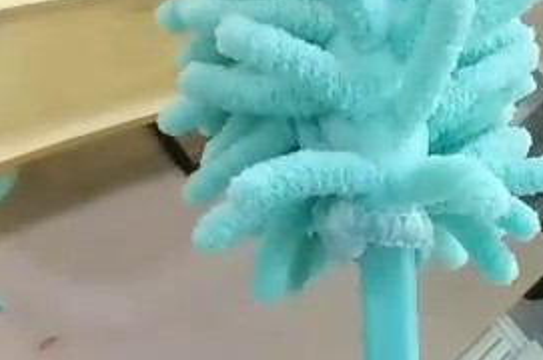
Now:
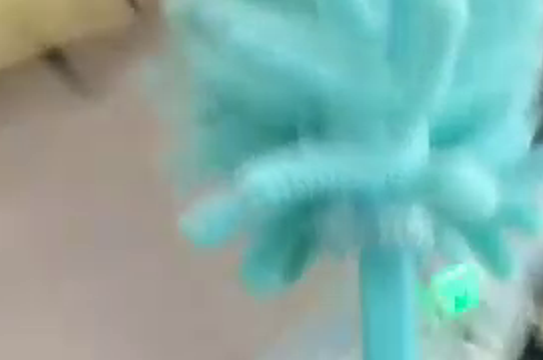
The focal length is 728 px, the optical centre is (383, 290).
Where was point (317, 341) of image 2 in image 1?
out of view
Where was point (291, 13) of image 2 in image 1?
moved
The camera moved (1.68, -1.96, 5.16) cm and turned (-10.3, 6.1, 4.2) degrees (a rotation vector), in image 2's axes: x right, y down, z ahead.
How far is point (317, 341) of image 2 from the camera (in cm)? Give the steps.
Match in image 1: out of view, so can't triangulate
Estimated depth ≈ 102.7 cm
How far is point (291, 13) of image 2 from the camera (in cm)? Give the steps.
Match in image 1: it moved, so can't triangulate
Estimated depth ≈ 10.5 cm
